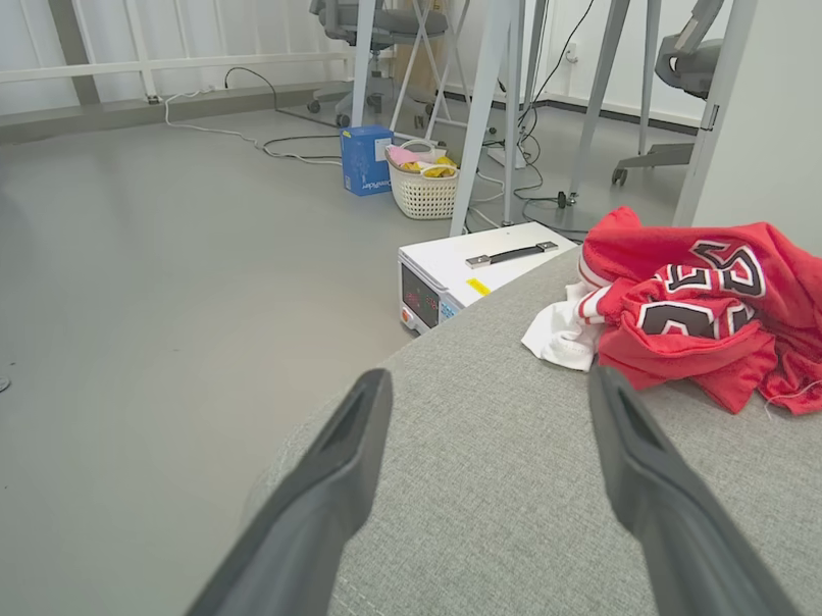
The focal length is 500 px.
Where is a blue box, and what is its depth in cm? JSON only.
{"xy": [363, 141], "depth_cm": 152.7}
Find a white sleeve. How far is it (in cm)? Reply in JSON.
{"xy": [558, 338], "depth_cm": 32.4}
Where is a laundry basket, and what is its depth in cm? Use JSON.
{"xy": [422, 195], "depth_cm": 141.6}
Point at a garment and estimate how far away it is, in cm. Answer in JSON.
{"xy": [712, 307], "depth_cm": 26.8}
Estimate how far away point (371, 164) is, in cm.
156.9
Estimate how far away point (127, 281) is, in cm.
113.1
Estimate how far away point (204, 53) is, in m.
2.33
